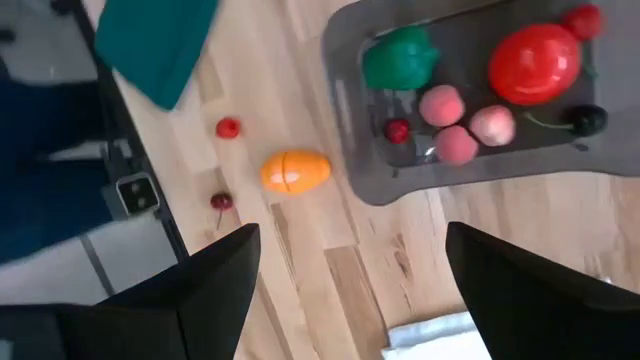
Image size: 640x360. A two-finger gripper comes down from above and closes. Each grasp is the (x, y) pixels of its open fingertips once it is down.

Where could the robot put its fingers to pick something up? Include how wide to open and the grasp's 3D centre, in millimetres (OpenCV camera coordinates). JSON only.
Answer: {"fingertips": [[227, 106], [237, 146]], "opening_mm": 42, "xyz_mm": [-99, -57, 340]}

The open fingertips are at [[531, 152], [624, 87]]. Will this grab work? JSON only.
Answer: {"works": true}

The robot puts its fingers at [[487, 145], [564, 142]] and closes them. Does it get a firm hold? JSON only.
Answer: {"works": false, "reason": "misses"}

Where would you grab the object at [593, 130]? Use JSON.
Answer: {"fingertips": [[560, 141], [598, 96]]}

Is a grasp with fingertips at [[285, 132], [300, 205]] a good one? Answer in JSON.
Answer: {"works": true}

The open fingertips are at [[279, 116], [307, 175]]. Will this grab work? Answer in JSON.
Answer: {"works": false, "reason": "finger_hits_object"}

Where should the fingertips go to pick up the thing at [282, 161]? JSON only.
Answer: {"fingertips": [[285, 139], [309, 197]]}

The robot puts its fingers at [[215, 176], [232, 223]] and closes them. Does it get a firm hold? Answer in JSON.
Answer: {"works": true}

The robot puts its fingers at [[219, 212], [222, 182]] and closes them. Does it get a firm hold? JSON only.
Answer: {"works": true}

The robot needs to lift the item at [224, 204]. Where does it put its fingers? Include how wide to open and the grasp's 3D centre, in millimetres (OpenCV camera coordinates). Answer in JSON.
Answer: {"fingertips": [[225, 183], [225, 215]], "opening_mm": 39, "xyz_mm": [-114, 20, 368]}

